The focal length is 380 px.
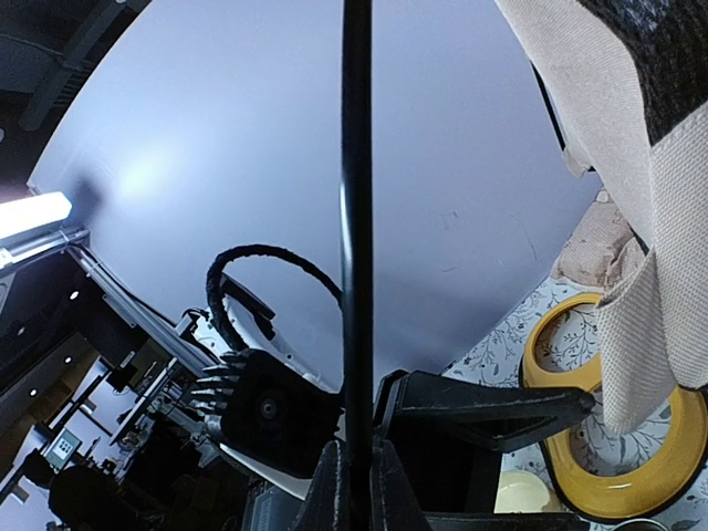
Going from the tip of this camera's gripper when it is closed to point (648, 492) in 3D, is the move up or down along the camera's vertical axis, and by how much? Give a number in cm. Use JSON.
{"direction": "down", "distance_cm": 17.5}

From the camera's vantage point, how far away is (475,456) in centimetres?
15.7

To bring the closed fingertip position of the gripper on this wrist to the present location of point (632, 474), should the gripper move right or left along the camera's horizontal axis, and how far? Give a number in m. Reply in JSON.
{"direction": "right", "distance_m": 0.273}

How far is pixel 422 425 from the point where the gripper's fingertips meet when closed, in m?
0.067

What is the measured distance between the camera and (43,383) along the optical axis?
3.473 m

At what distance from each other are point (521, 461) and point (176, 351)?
0.665 metres

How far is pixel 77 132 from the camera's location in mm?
592

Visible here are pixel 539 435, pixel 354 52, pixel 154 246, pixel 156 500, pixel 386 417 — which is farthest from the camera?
pixel 156 500

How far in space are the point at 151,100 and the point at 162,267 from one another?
328 millimetres

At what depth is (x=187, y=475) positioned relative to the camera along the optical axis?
261.2 centimetres

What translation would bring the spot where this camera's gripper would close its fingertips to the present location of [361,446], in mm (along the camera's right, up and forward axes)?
(0, 12, -16)

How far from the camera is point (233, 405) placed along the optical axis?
0.113m

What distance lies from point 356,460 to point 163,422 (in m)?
4.119

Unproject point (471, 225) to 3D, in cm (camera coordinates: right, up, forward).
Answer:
(22.5, 7.5, 70.9)

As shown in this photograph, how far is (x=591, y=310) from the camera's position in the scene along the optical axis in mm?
513

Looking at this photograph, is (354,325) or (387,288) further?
(387,288)

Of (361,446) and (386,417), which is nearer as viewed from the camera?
(361,446)

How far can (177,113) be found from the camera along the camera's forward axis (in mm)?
606

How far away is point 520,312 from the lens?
663 millimetres

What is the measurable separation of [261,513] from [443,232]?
777 millimetres

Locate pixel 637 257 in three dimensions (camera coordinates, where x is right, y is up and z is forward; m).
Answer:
(0.362, 0.009, 0.393)

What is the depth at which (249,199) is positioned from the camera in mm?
664

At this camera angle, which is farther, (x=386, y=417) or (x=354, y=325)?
(x=386, y=417)

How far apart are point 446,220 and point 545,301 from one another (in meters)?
0.242

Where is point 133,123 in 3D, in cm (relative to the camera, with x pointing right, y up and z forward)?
(-42.6, 26.9, 60.2)

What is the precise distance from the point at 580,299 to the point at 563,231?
0.871ft

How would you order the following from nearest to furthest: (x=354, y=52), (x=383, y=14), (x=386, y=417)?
(x=354, y=52), (x=386, y=417), (x=383, y=14)
